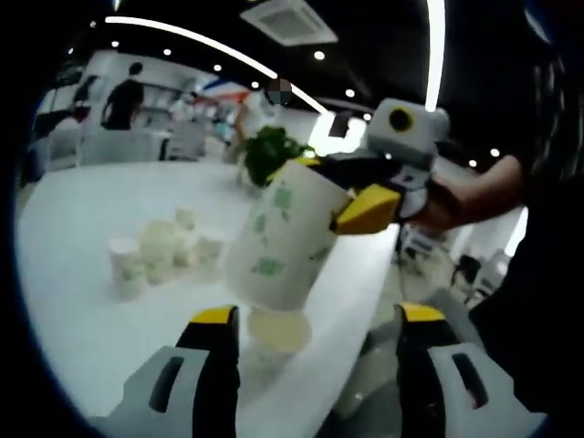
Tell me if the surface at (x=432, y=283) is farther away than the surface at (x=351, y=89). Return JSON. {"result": false}
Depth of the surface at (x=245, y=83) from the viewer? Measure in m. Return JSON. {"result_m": 4.126}
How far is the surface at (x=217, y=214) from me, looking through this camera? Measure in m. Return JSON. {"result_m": 0.537}
